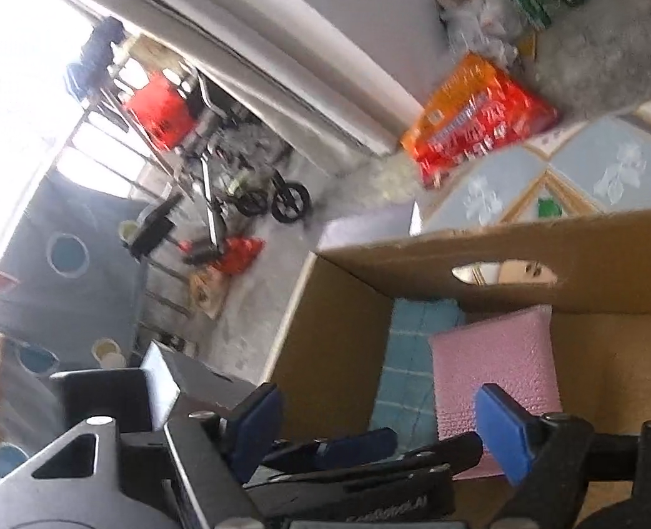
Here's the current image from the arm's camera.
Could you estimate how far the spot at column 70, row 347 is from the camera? 2.159 meters
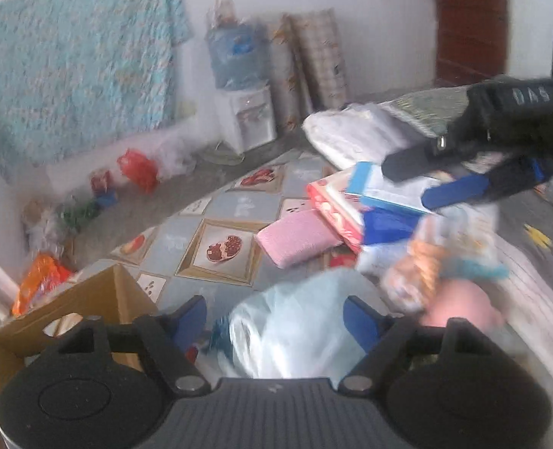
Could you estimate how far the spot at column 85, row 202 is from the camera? 1.516 meters
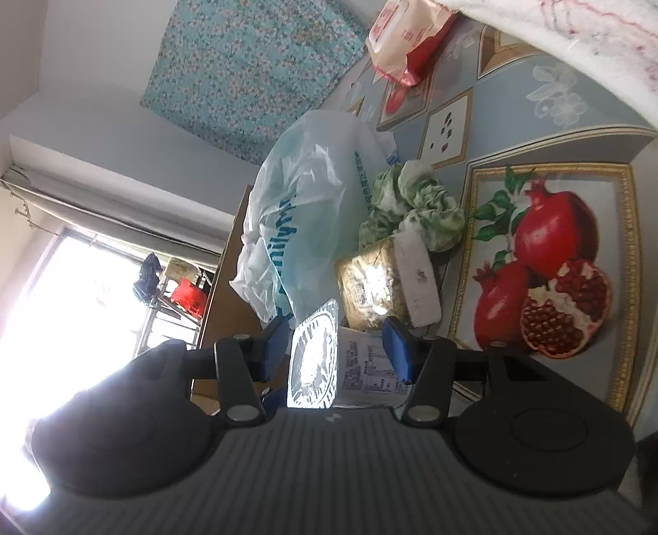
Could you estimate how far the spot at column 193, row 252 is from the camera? 1.926 meters
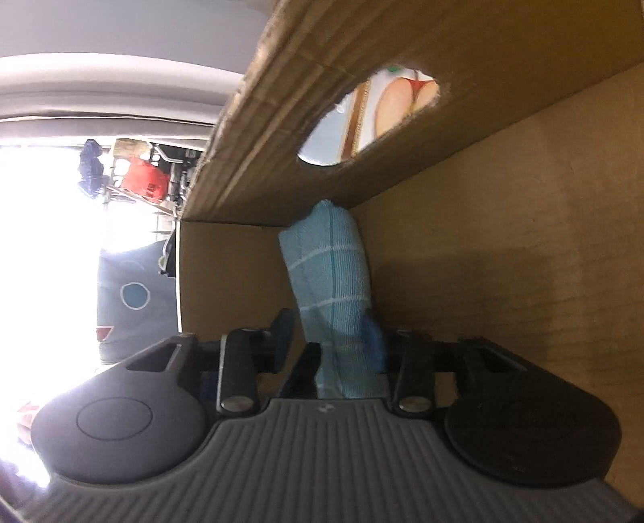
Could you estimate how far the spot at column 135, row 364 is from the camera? 0.066 meters
